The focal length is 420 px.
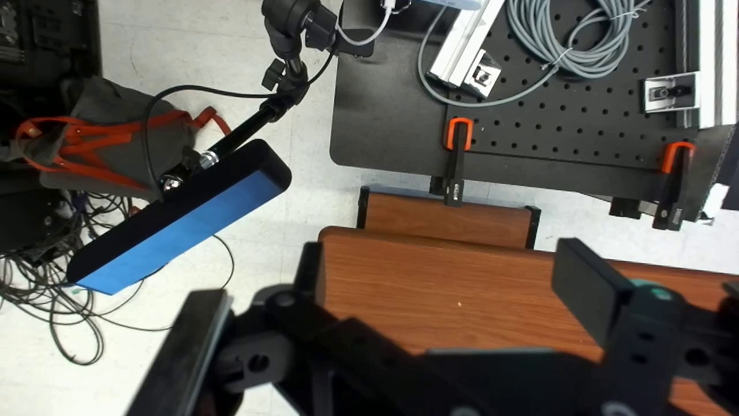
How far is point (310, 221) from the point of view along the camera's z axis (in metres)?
1.31

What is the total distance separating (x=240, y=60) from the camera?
1.24 m

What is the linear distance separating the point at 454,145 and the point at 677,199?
0.29 metres

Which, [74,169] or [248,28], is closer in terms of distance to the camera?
[74,169]

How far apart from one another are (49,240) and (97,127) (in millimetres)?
458

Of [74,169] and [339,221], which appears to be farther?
[339,221]

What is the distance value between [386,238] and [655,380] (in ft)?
1.57

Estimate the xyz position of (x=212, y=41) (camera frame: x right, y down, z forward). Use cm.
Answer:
(-45.5, -48.5, 123.1)

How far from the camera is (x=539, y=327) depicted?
55.5 centimetres

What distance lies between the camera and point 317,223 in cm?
131.7

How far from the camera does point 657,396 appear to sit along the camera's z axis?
7.2 centimetres

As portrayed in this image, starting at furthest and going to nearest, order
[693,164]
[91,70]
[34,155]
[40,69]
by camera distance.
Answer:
[91,70] → [40,69] → [34,155] → [693,164]

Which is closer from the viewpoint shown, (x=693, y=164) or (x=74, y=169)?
(x=693, y=164)

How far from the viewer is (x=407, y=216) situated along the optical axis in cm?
112.9

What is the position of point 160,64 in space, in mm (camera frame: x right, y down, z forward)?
(-617, -425, 1249)

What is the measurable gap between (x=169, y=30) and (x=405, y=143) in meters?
1.01

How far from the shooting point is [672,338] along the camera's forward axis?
0.298ft

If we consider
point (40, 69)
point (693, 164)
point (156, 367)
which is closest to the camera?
point (156, 367)

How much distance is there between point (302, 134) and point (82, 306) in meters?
0.88

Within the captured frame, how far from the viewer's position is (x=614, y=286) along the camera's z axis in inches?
4.93

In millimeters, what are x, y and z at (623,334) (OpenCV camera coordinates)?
(55, 27, 92)

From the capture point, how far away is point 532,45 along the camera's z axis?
517 millimetres

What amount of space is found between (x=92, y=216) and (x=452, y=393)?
1.55m
